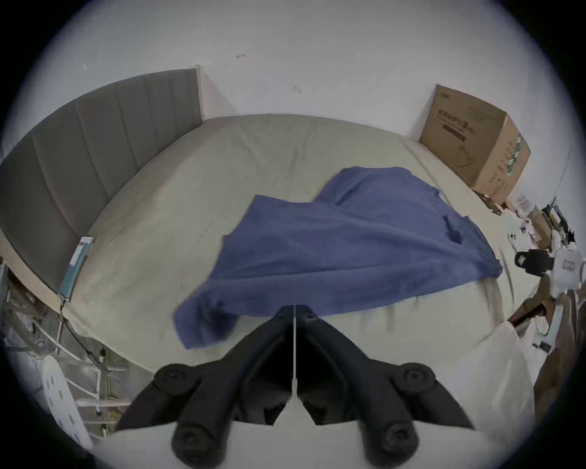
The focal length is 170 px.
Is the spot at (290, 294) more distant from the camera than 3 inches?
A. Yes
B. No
A
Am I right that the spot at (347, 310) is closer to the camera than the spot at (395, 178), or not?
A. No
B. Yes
B
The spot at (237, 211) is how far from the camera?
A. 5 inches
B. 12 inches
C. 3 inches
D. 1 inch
B
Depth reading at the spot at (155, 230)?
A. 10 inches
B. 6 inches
A
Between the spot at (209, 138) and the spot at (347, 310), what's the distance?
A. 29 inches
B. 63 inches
A
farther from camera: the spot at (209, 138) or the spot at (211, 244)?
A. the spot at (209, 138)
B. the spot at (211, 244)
A
